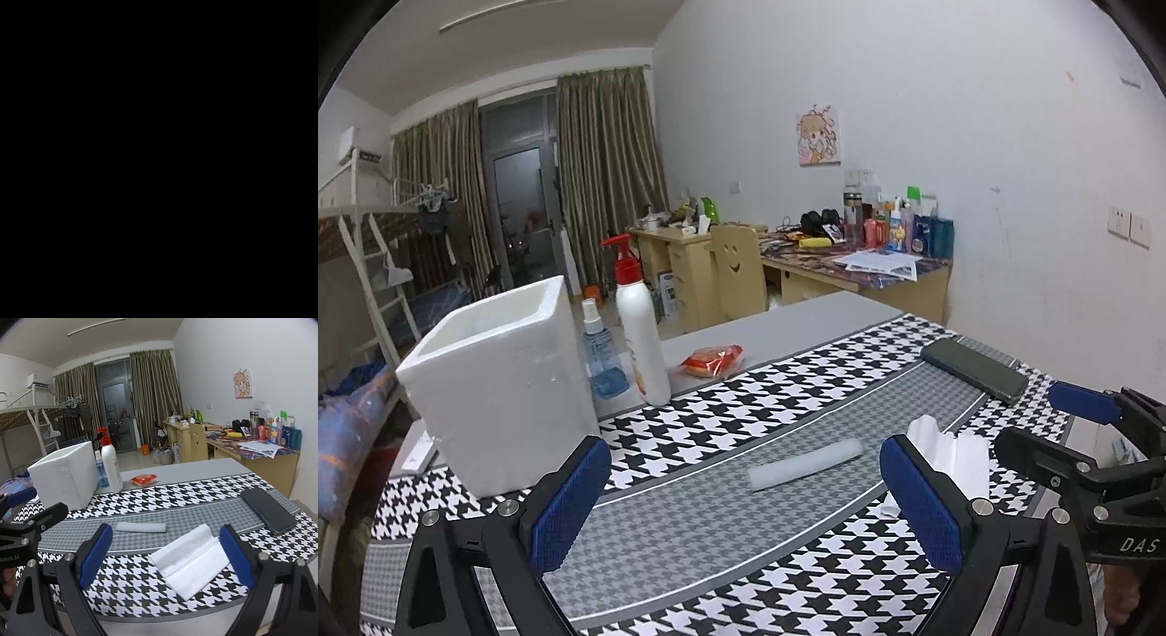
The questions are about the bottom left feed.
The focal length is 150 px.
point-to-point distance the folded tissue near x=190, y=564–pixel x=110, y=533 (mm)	152
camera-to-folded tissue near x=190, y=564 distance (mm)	197
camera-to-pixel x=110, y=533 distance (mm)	108
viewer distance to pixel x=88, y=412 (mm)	3184
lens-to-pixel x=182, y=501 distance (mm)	369
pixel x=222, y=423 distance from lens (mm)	1803
